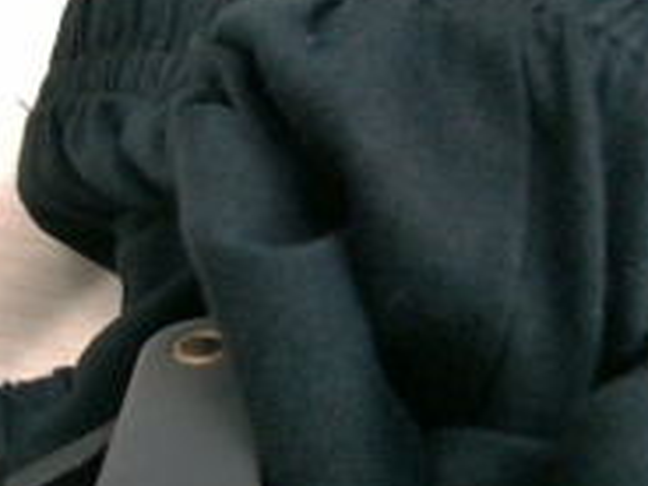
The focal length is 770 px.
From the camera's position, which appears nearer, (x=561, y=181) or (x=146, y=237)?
(x=561, y=181)

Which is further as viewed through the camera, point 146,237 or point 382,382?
point 146,237

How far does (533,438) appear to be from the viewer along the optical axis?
7.3cm

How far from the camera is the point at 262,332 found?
71mm

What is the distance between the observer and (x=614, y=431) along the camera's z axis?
2.55 inches

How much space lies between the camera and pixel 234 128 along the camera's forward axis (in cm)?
8.3

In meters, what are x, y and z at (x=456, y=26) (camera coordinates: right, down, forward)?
(0.014, -0.023, 0.080)

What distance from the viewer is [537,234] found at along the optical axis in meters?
0.074

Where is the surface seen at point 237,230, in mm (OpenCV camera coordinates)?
(-8, -1, 77)

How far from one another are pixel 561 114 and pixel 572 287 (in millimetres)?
17

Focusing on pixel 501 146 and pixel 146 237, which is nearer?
pixel 501 146

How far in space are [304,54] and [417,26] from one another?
0.013m

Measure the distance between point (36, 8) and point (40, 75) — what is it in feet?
0.064

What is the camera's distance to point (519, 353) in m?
0.073

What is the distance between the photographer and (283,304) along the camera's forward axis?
72mm

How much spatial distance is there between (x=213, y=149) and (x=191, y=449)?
30mm

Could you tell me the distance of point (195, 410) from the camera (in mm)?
74

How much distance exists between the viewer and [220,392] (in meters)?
0.077

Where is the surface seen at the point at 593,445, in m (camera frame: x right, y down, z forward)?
(0.023, 0.017, 0.065)

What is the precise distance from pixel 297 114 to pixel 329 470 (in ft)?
0.116
